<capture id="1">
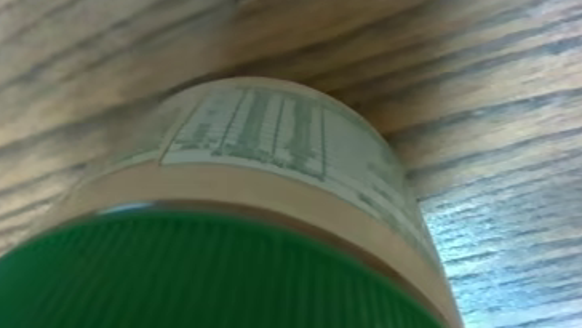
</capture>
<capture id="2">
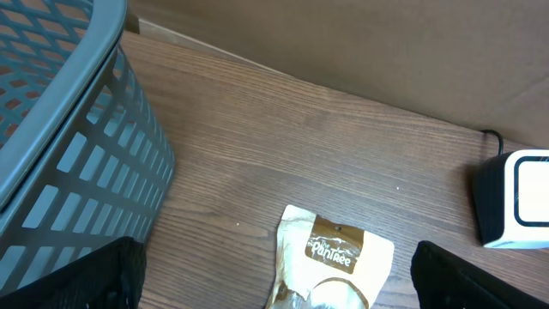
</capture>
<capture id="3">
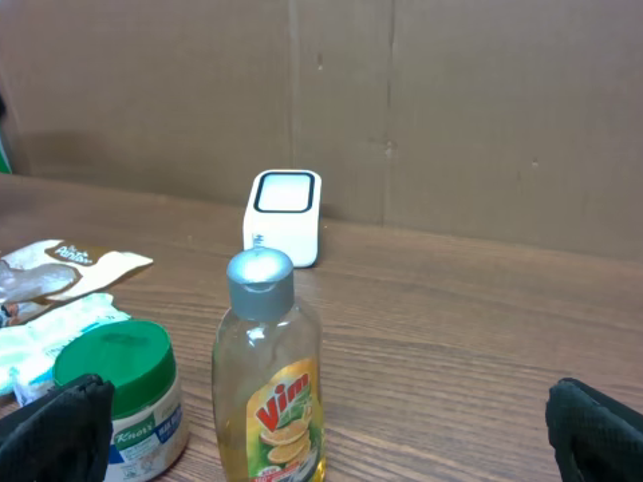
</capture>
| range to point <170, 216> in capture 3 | 69.2 centimeters |
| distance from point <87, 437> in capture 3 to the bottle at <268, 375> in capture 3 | 12.6 centimeters |
